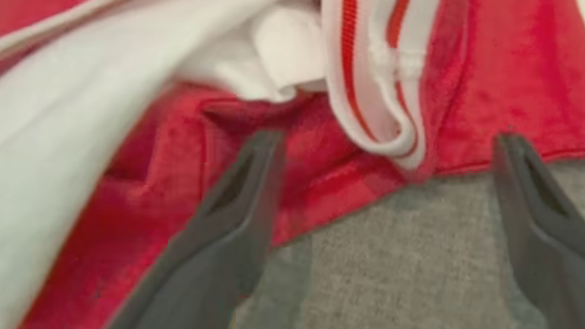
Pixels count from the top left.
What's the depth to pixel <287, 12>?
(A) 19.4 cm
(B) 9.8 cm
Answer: B
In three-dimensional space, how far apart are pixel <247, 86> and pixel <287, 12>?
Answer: 1.6 cm
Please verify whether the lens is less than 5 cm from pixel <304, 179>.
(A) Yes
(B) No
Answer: B
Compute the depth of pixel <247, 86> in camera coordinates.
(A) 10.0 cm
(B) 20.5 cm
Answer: A
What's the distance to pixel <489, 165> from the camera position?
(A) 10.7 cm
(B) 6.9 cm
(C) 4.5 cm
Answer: A
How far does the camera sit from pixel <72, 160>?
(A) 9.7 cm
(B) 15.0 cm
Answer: A
